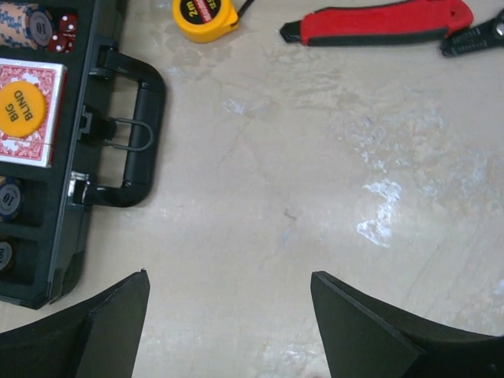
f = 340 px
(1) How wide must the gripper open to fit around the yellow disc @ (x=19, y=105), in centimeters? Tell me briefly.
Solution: The real width of the yellow disc @ (x=19, y=105) is roughly 4.8 centimeters.
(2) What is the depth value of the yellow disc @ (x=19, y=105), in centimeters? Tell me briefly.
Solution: The yellow disc @ (x=19, y=105) lies at roughly 29.1 centimeters from the camera.
